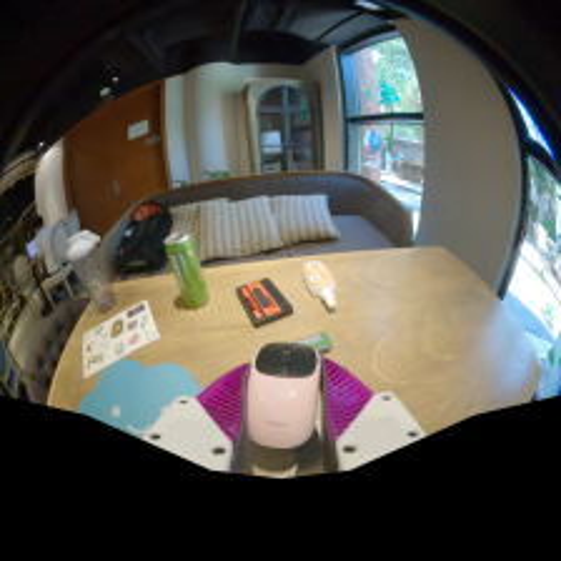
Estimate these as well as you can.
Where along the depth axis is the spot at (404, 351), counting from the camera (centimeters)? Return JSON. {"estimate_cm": 30.5}
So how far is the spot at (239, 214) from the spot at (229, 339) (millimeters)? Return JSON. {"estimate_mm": 963}
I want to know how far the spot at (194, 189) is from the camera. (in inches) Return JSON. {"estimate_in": 53.0}
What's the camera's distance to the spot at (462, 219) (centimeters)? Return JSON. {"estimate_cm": 80.0}
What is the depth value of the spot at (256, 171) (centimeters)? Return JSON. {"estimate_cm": 221.3}
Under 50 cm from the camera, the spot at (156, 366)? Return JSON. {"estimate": true}
